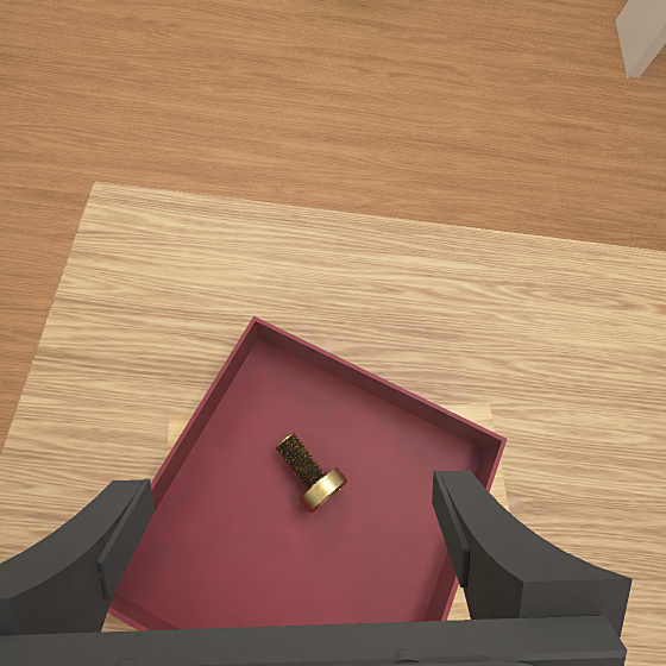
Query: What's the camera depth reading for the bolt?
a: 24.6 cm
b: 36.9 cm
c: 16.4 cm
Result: b
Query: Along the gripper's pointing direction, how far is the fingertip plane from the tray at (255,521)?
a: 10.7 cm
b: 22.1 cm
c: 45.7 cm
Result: b
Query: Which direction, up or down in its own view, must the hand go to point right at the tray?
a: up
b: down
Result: b
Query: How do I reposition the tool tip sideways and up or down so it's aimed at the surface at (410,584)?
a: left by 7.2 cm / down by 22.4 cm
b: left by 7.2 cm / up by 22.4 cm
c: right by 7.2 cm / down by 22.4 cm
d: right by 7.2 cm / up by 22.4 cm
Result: c
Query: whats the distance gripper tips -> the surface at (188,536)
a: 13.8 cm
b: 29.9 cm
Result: b
